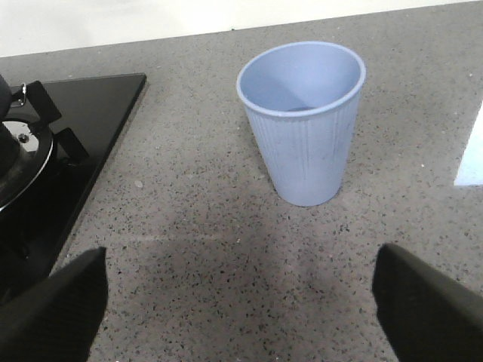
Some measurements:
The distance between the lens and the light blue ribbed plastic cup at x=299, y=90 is 282 mm.
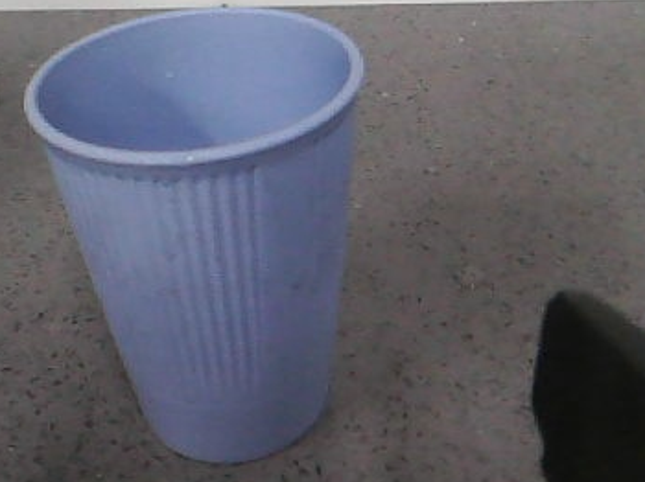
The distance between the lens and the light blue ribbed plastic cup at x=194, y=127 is 266 mm.
